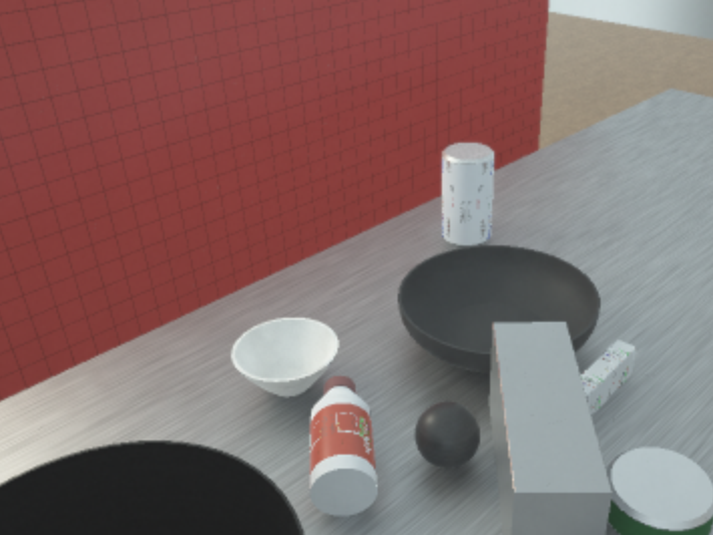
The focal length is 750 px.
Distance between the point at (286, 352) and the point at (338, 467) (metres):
0.21
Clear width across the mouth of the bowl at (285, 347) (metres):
0.10
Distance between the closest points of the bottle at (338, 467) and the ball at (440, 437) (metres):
0.04
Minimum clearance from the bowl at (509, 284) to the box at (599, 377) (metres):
0.02
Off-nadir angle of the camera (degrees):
59
